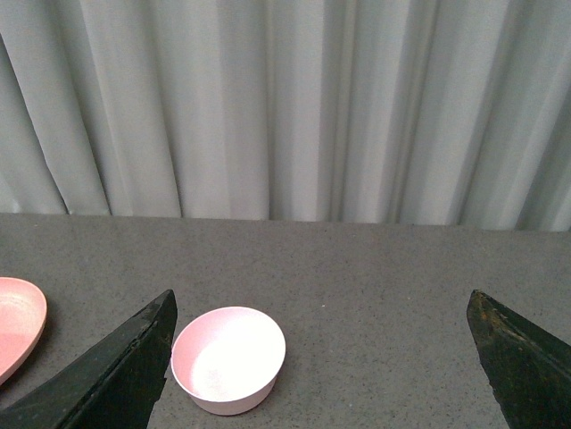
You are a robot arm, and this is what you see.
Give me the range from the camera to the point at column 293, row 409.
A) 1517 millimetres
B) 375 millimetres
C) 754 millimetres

B

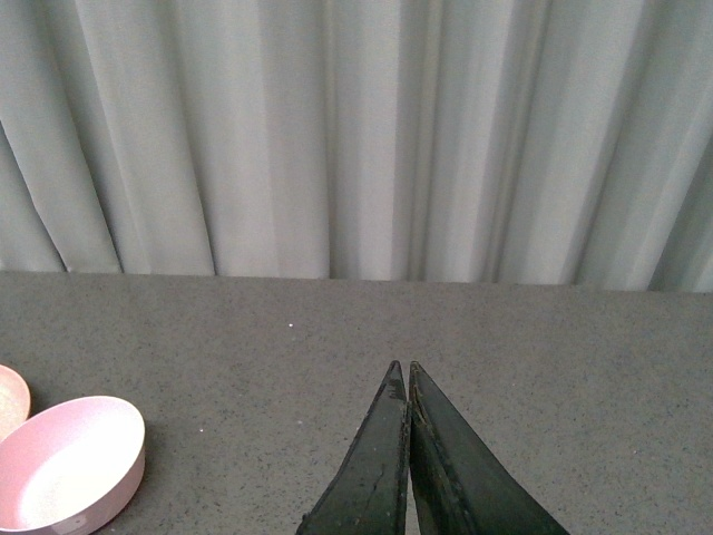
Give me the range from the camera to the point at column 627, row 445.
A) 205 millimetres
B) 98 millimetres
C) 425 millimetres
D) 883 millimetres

C

